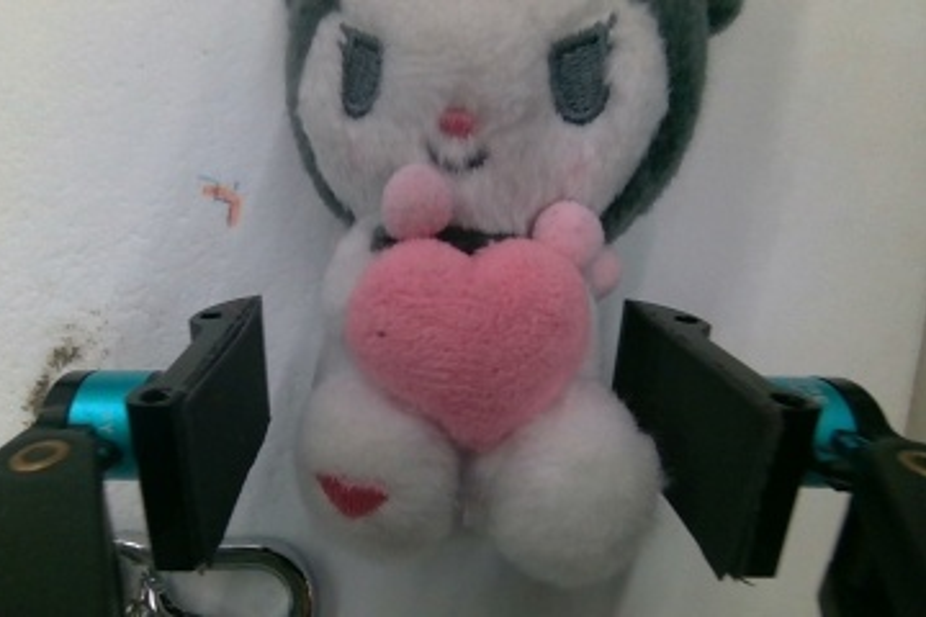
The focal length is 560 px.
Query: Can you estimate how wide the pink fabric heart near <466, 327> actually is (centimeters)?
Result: approximately 2.7 cm
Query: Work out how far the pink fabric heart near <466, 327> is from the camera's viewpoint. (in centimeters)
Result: approximately 6.3 cm
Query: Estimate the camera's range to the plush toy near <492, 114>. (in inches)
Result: approximately 2.8 in
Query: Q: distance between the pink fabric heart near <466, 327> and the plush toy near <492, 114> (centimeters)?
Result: approximately 2.8 cm
